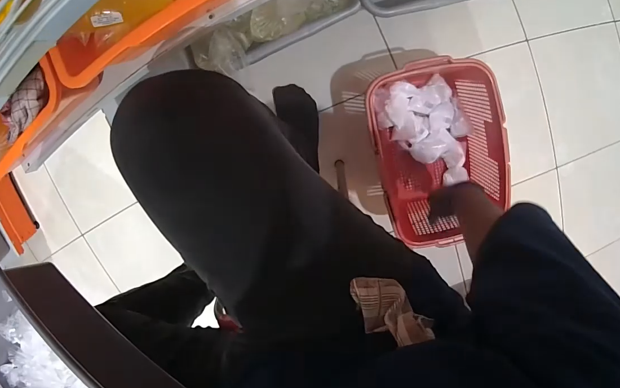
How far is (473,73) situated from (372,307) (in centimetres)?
59.4

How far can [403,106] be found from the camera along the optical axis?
2.648 feet

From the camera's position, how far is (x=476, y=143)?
802 millimetres

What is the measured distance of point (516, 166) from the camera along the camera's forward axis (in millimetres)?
876

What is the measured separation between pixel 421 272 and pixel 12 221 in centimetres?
138.5

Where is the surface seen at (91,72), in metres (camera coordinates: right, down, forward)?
(-0.226, -0.130, 0.290)

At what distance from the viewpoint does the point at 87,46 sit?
0.305m

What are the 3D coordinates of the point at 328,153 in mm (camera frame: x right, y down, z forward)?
(48, -105, 902)

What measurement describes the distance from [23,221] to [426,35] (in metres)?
1.489

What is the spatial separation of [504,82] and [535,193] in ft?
1.165

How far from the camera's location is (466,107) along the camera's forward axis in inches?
30.86

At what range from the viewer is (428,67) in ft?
2.100

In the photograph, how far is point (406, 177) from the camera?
913mm

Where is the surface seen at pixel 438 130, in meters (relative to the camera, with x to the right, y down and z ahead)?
(0.324, -0.166, 0.826)

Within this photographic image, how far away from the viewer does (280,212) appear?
329 mm

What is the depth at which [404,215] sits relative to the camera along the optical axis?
833mm

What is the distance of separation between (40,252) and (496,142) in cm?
159.8
